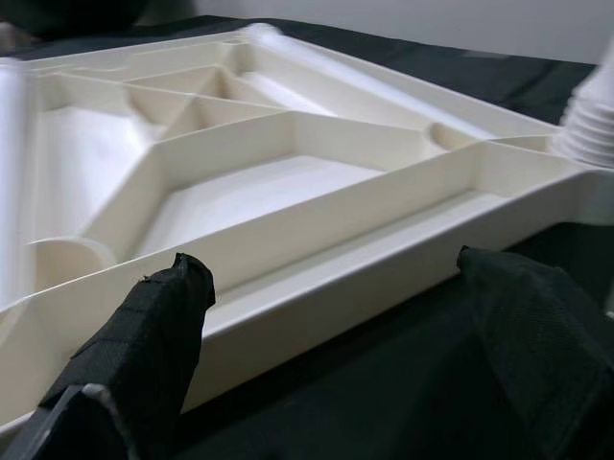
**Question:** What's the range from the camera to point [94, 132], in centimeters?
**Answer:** 31.8 centimeters

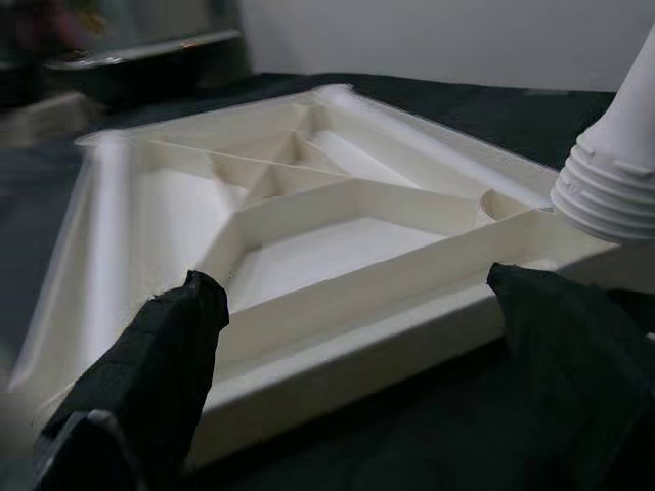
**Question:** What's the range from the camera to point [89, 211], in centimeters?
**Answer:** 33.1 centimeters

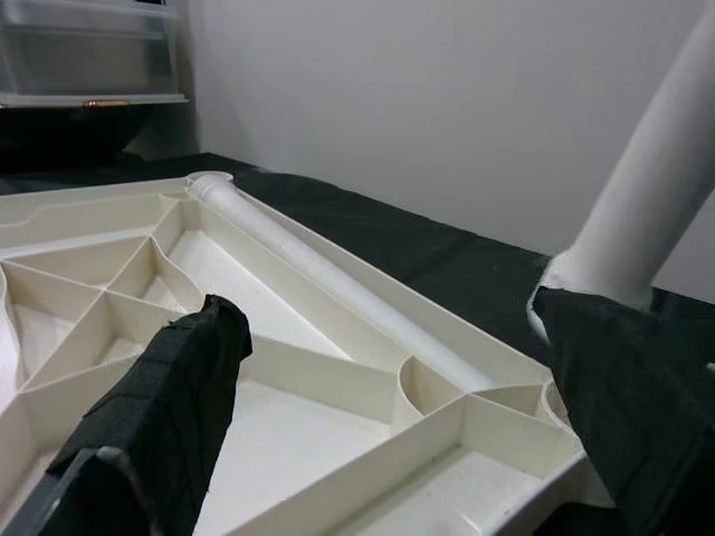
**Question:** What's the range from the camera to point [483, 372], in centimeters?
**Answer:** 24.5 centimeters

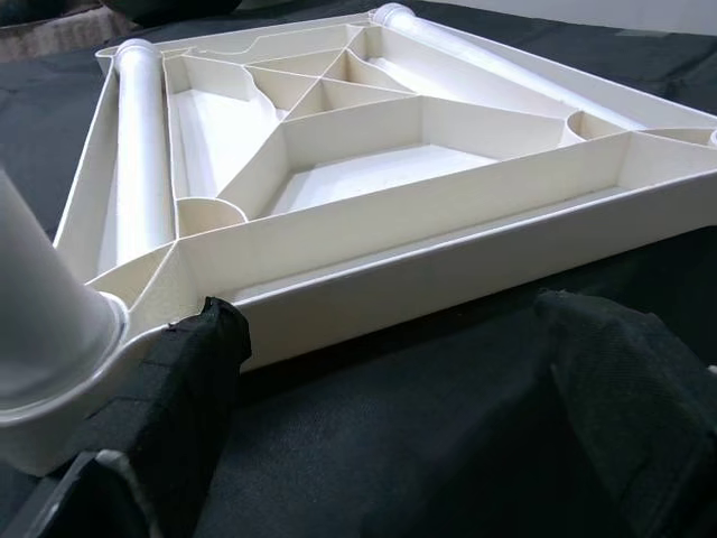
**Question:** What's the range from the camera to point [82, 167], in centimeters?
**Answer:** 21.8 centimeters

